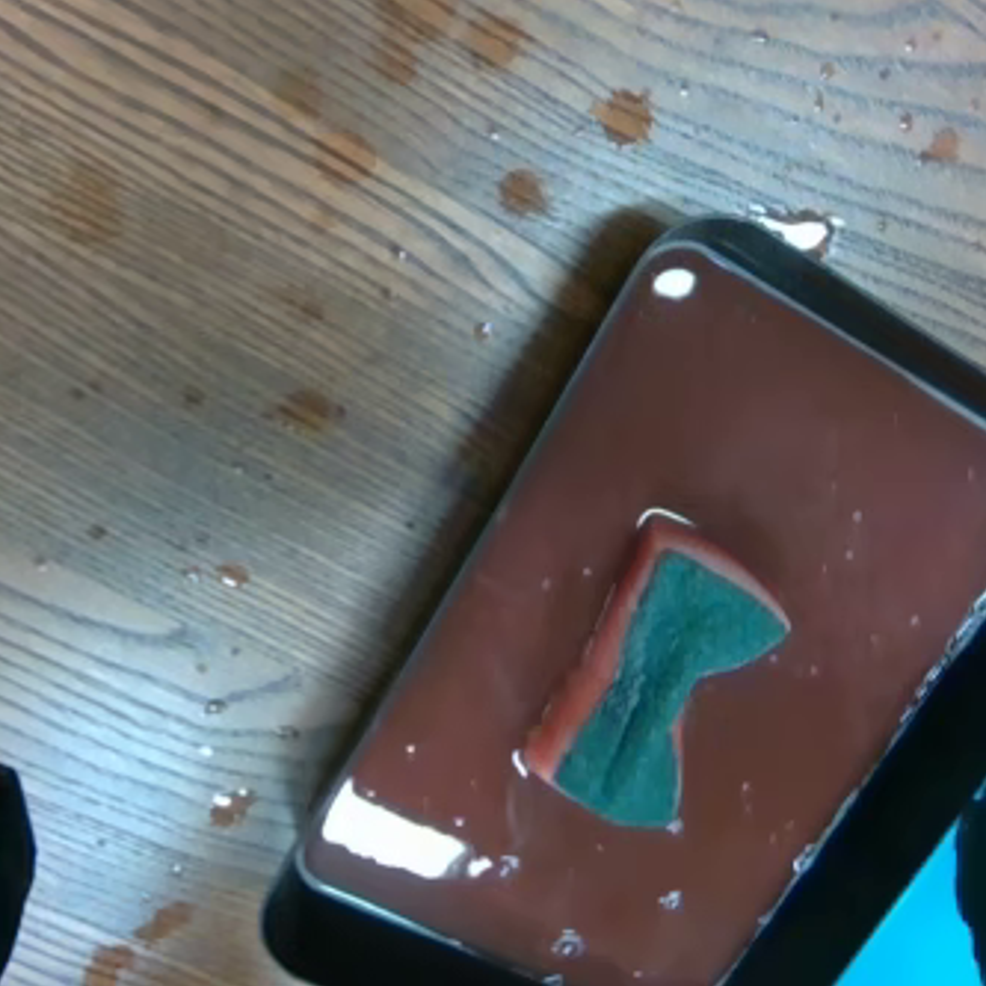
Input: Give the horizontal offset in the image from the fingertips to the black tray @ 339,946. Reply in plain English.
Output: 55 millimeters left, approximately.
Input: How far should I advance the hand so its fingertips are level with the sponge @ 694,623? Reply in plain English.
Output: Close to 194 millimeters.
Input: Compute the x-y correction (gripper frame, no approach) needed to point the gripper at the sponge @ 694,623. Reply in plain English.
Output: It's 65 millimeters right and 111 millimeters down.
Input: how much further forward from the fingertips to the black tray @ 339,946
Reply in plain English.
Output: The black tray @ 339,946: 154 millimeters.
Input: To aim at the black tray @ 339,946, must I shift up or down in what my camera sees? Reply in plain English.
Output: The gripper should go down.
